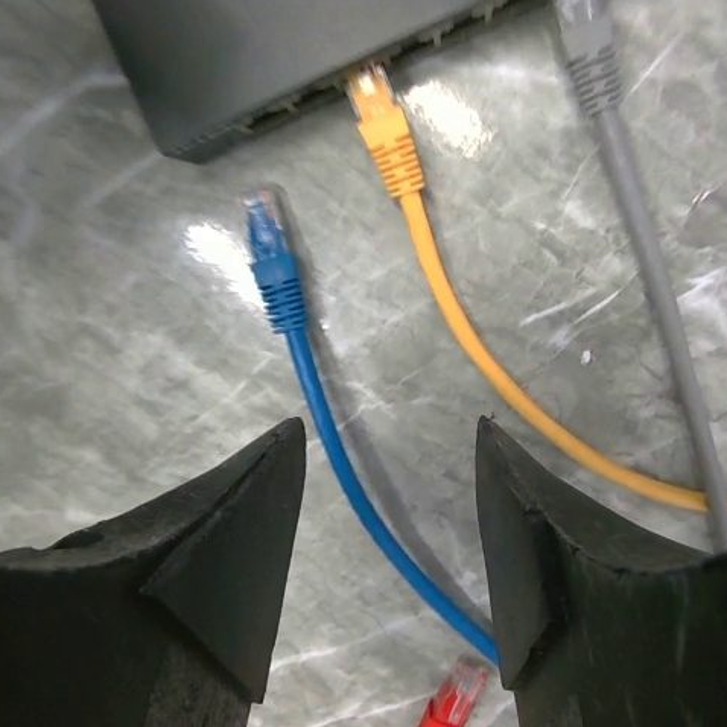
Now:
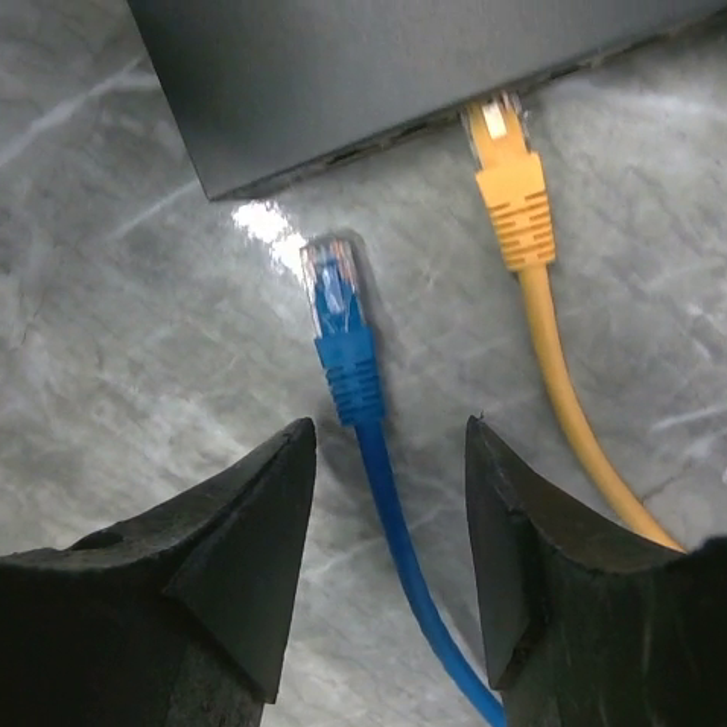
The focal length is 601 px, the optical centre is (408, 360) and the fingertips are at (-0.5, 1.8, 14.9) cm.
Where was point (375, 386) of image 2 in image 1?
[299, 300]
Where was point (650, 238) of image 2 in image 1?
[500, 172]
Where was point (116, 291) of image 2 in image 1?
[94, 247]
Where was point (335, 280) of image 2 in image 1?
[262, 217]
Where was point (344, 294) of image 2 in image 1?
[270, 228]
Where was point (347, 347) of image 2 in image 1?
[275, 269]
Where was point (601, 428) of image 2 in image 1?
[482, 326]
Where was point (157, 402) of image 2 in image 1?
[129, 338]
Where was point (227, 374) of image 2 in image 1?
[185, 309]
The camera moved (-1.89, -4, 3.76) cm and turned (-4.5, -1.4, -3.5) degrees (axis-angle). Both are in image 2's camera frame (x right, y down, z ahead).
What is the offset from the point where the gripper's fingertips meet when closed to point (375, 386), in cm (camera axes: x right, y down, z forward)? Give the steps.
Same point in image 1: (299, 300)
Lens distortion: small
Without the rotation = (299, 300) rotated by (4.5, 1.4, 3.5) degrees = (318, 246)
Disparity in y = 246 - 386 = -140 px
Pixels from centre = 246 - 360 = -114 px
Depth = (focal length · move down - pixels from centre · move ahead) / disparity = (601 · (-4) - (-114) · 3.76) / (-140) = (-2404 - (-428.64)) / (-140) = -1975.36 / (-140) = 14.1 cm
Right of the camera = (x - centre x) · depth / focal length = (375 - 408) · 14.1 / 601 = -0.8 cm
Down from the camera = (y - centre y) · depth / focal length = (386 - 360) · 14.1 / 601 = 0.6 cm
Offset = (right, down, depth) - fingertips = (-0.8, 0.6, 14.1) - (-0.5, 1.8, 14.9) = (-0.3, -1.2, -0.8) cm
Between the fingers? maybe
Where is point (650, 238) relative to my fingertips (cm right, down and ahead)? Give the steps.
Same point in image 1: (500, 172)
Lens distortion: small
Without the rotation = (500, 172) rotated by (4.5, 1.4, 3.5) degrees = (531, 125)
Disparity in x = 531 - 650 = -119 px
Pixels from centre = 531 - 408 = 123 px
Depth = (focal length · move right - pixels from centre · move ahead) / disparity = (601 · (-1.89) - 123 · 3.76) / (-119) = (-1135.89 - 462.48) / (-119) = -1598.37 / (-119) = 13.4 cm
Right of the camera = (x - centre x) · depth / focal length = (650 - 408) · 13.4 / 601 = 5.4 cm
Down from the camera = (y - centre y) · depth / focal length = (238 - 360) · 13.4 / 601 = -2.7 cm
Offset = (right, down, depth) - fingertips = (5.4, -2.7, 13.4) - (-0.5, 1.8, 14.9) = (5.9, -4.5, -1.5) cm
Between the fingers? no
